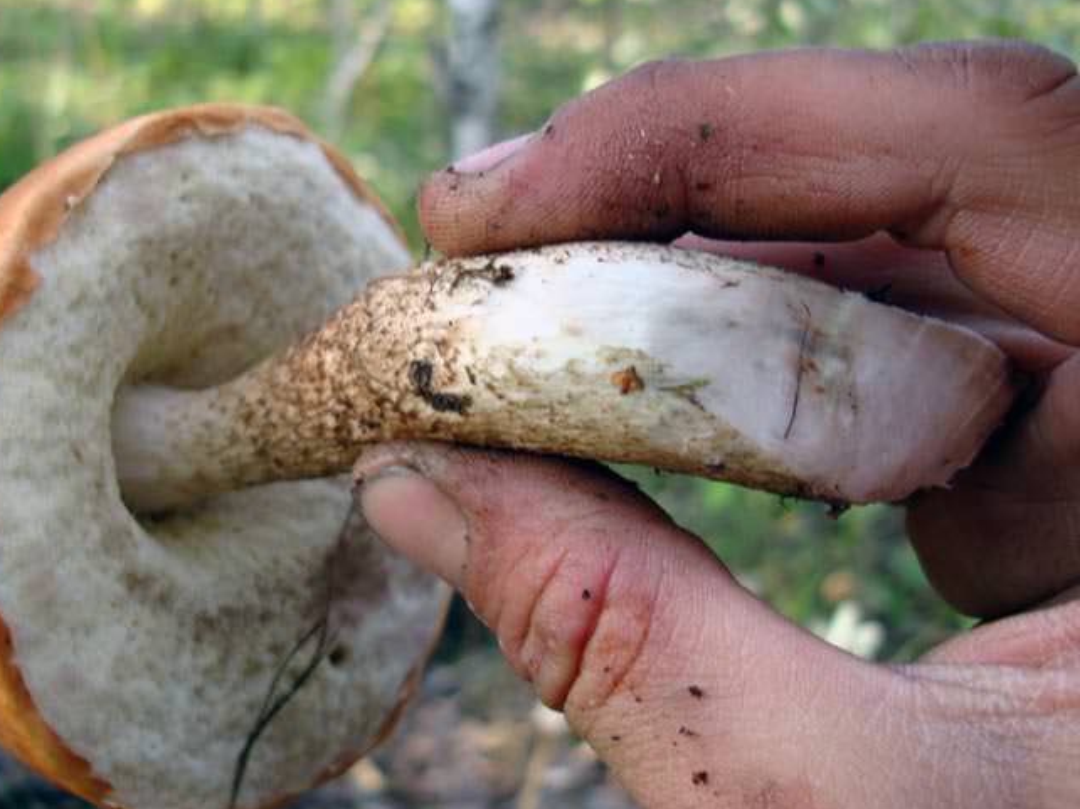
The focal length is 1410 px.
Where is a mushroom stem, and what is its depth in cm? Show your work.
Location: (591, 379)
Opposite edges: (120, 392), (1008, 365)
Span in the image = sqrt((1008 - 120)^2 + (392 - 365)^2) = 888 px
Real span ≈ 9.0 cm
Depth = focal length * real span / span in the image = 1410 * 9.0 / 888 = 14.3 cm
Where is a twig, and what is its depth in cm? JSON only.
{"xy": [307, 670], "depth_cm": 17.6}
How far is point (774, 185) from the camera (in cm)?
15.2
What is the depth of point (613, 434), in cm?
14.1
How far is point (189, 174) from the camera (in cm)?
16.0
